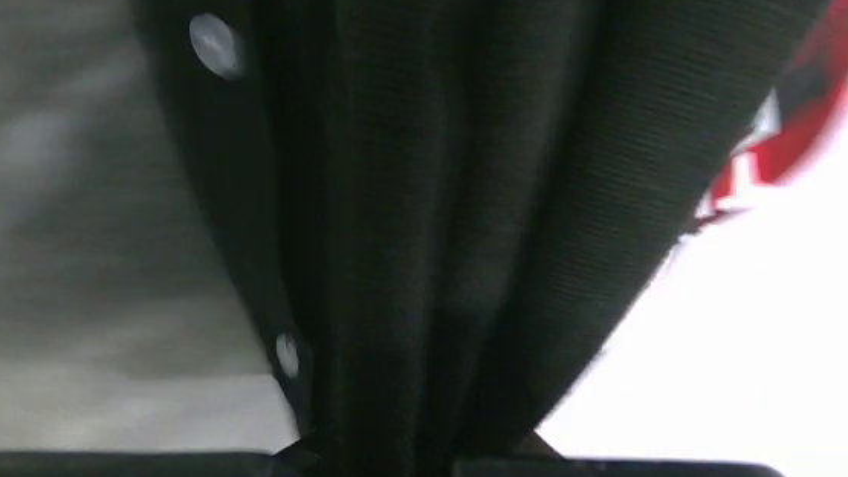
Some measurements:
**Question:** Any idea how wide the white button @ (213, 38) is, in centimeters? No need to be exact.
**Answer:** 1 centimeter

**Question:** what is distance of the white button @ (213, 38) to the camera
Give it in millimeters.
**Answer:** 146 millimeters

